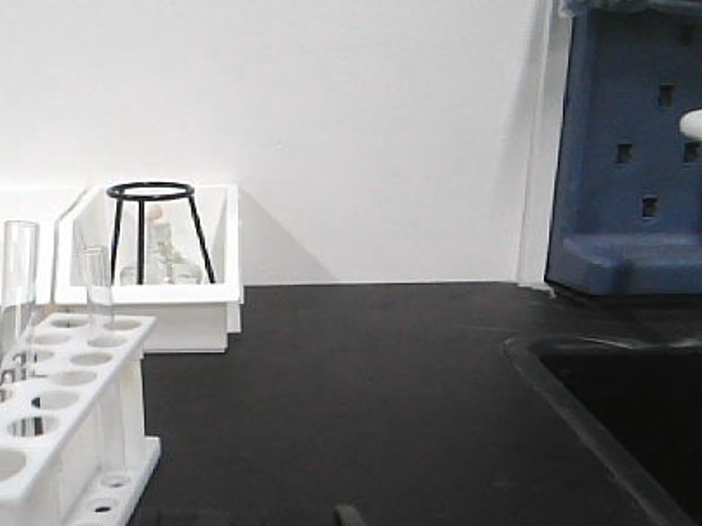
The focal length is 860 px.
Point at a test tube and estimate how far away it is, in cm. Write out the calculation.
Location: (21, 235)
Opposite edges: (15, 378), (22, 222)
Size in pixels = √((22 - 15)² + (378 - 222)²) = 156 px
True size ≈ 8.1 cm
Depth = focal length × true size / size in pixels = 860 × 8.1 / 156 = 44.7 cm
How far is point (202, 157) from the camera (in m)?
0.905
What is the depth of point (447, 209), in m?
0.928
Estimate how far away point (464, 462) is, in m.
0.560
